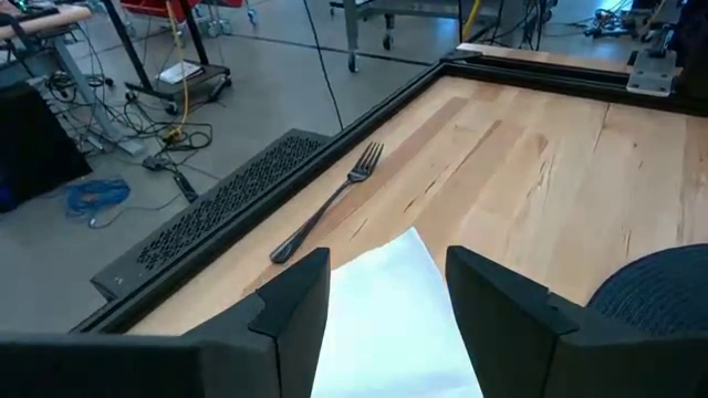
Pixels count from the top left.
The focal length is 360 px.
[request] Estimate the distance between the fingertips and the fork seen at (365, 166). Answer in cm. No need to be exact. Answer in a sentence.
[reply] Measured at the fingertips, my distance to the fork is 35 cm.
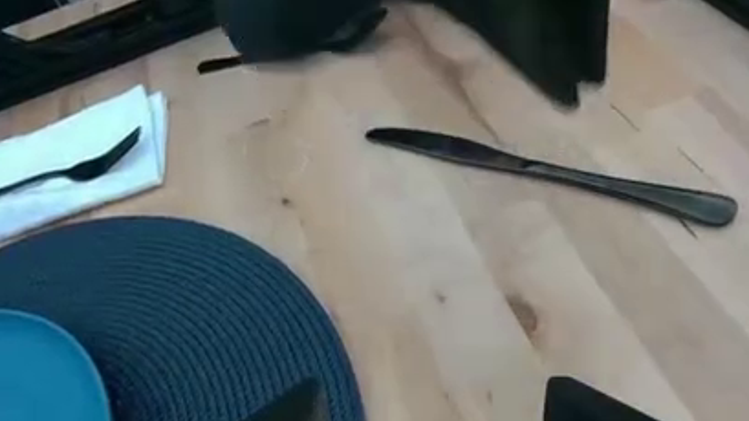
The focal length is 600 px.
[request] Estimate the distance between the fingertips and the dark utensil seen at (698, 207). Answer in cm. No need to be exact. Answer in a sentence.
[reply] Measured at the fingertips, my distance to the dark utensil seen at (698, 207) is 26 cm.
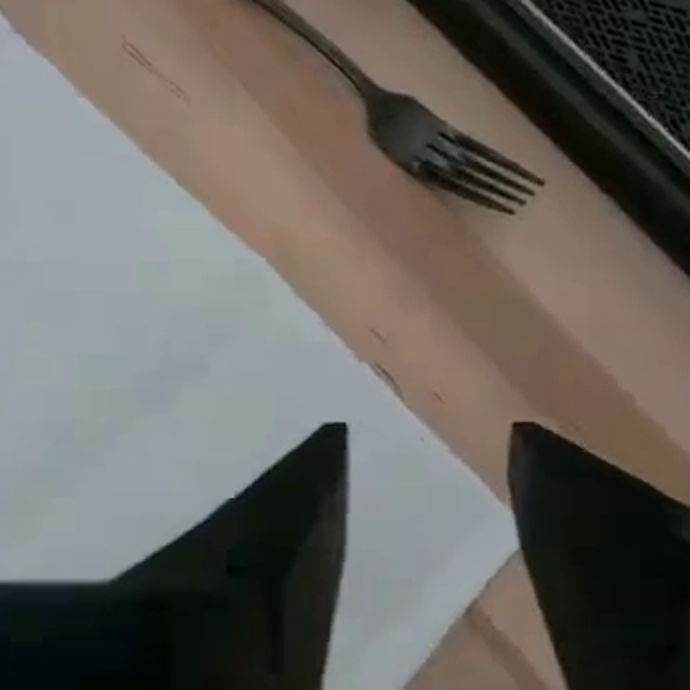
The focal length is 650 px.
[request] Estimate the distance between the fingertips and the fork. Answer in cm. No need to be exact. Answer in a sentence.
[reply] Measured at the fingertips, my distance to the fork is 15 cm.
